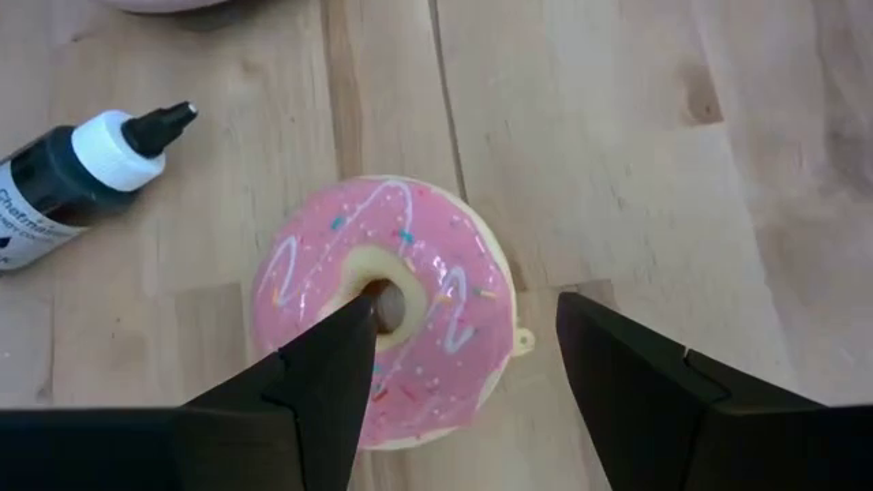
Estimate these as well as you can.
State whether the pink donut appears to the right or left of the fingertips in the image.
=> left
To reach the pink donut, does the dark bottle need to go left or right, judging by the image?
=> right
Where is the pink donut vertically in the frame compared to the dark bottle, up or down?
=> down
